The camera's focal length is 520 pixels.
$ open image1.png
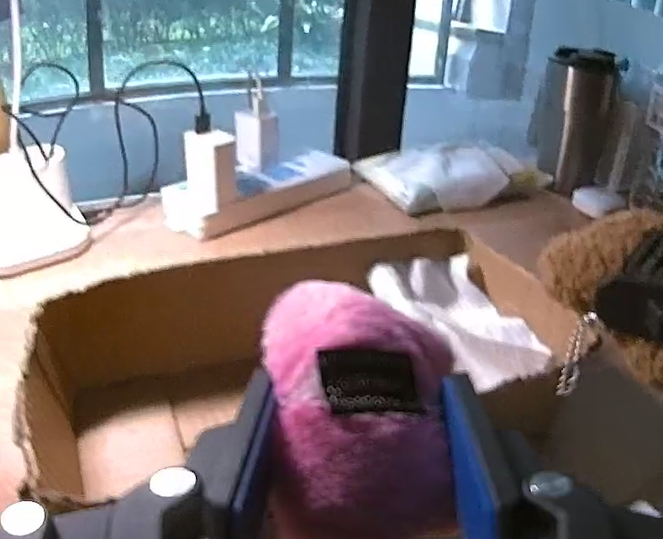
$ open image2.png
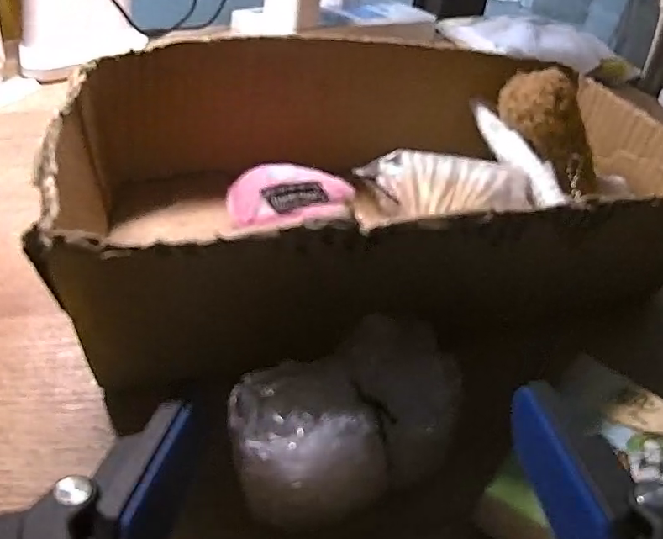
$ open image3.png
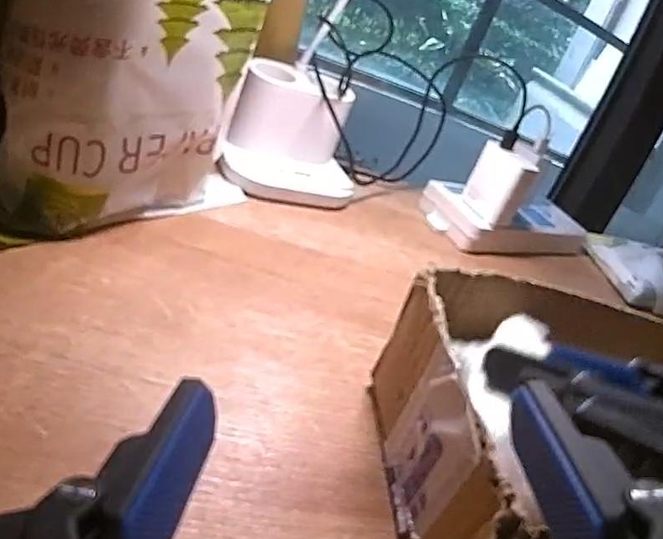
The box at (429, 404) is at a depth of 175 millimeters.
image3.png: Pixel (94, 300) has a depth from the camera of 216 millimeters.
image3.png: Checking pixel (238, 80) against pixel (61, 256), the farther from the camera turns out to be pixel (238, 80).
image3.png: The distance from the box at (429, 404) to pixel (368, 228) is 220 millimeters.
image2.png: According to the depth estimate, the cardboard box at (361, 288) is 140 millimeters from the camera.
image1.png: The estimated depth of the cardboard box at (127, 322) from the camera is 262 millimeters.
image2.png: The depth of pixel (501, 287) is 161 millimeters.
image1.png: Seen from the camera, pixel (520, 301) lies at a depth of 287 millimeters.
